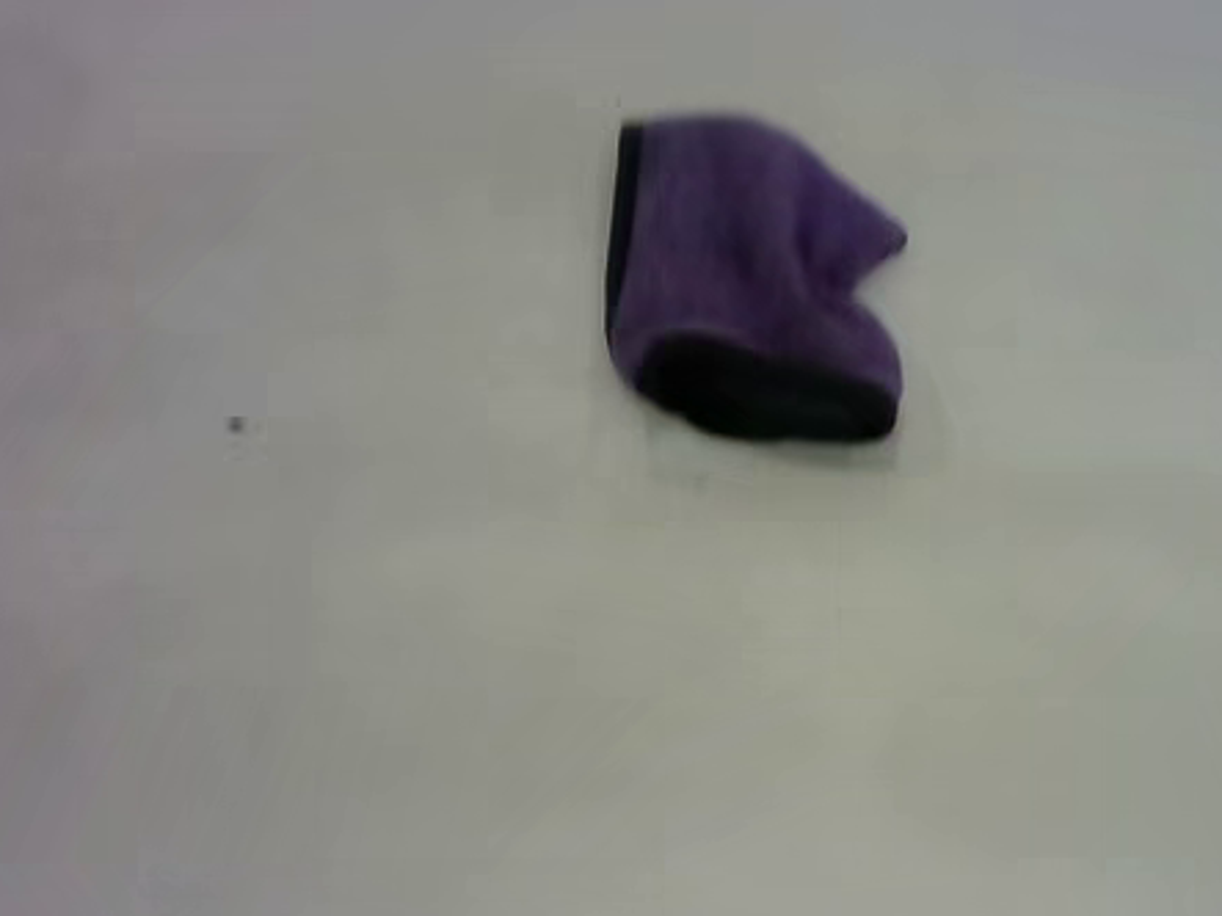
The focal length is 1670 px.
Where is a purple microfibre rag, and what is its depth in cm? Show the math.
Pixel: (740, 244)
Edges: (607, 273), (858, 282)
Size in the image = √((858 − 607)² + (282 − 273)²) = 251 px
True size ≈ 8.5 cm
Distance from the camera = focal length × true size / size in the image = 1670 × 8.5 / 251 = 56.6 cm
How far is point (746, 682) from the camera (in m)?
0.51
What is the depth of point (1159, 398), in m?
0.56
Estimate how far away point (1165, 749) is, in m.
0.51
